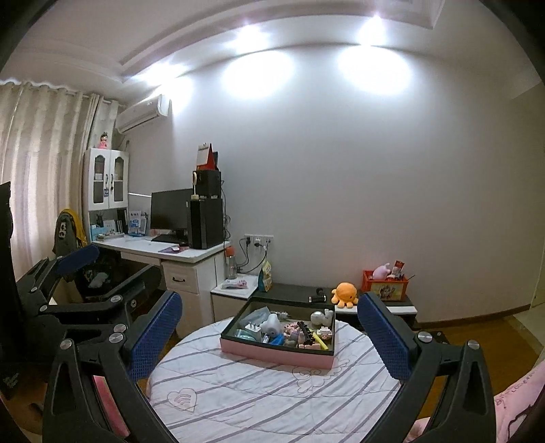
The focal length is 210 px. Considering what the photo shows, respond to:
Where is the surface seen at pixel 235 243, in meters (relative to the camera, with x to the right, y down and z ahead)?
(-0.272, 0.087, 1.745)

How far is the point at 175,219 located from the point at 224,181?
53.4 centimetres

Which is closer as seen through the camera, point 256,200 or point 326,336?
point 326,336

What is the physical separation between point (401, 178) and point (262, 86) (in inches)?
53.52

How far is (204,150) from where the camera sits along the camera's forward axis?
145.9cm

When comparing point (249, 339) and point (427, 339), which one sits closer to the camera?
point (427, 339)

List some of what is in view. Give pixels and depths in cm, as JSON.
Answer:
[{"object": "white striped cloth", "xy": [255, 392], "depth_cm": 33.8}, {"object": "white charger", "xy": [254, 330], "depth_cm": 49.7}, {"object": "black hair clip", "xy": [307, 332], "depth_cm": 47.0}]

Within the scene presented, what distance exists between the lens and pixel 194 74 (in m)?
1.652

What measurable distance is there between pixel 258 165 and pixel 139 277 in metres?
1.584

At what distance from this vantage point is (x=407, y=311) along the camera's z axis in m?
1.066

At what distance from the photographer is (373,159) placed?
1343mm

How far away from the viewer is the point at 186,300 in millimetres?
1336

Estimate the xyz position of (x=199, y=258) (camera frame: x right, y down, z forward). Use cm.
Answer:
(-44.6, 16.3, 131.1)

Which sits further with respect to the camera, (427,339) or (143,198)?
(143,198)

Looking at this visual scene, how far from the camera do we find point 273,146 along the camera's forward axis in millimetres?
1541

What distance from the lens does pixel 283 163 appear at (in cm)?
153.8

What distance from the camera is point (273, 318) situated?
1.775 ft

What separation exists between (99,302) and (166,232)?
2.013 metres
